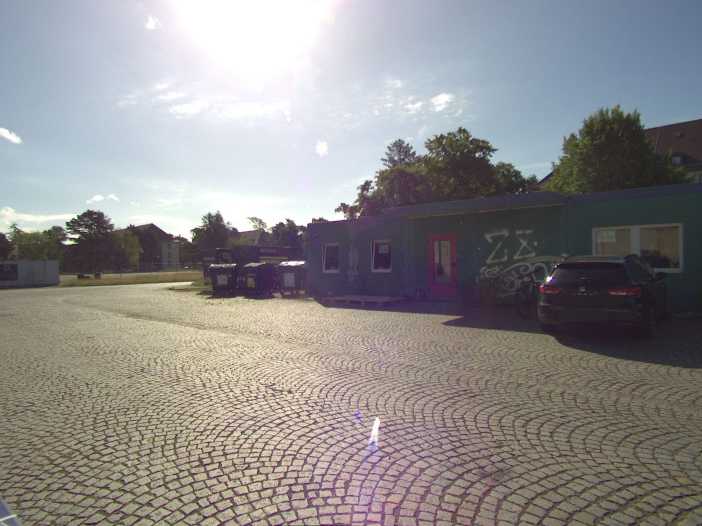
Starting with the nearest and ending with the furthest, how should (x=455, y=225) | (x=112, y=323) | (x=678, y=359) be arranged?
(x=678, y=359) → (x=112, y=323) → (x=455, y=225)

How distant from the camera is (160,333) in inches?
383

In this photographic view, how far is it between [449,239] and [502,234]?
1.67m

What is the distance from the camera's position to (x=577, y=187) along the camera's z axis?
33.1 metres

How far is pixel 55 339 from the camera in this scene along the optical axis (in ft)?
29.1

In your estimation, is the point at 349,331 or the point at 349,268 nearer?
the point at 349,331

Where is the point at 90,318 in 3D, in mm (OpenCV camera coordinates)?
(-7966, 1673, 12864)

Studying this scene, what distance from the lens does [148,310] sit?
15545mm

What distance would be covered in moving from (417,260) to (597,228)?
530cm

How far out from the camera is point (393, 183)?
40.5 meters

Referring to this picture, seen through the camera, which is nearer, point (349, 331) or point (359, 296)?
point (349, 331)

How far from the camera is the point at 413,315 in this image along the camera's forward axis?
11.7 m

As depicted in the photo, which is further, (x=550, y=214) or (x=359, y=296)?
(x=359, y=296)

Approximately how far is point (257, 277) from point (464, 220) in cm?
959

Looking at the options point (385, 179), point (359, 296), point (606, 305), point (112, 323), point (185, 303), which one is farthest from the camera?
point (385, 179)

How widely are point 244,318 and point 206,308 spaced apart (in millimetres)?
3826

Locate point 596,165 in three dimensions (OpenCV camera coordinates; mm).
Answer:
(18512, -7184, 34555)

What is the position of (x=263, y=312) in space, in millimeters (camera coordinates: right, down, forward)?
(-2742, 1509, 13611)

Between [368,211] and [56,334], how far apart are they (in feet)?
101

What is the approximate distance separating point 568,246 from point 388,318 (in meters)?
5.31

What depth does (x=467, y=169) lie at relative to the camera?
39571mm

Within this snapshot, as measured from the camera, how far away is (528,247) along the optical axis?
12900 mm

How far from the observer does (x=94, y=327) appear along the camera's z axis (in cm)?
1071
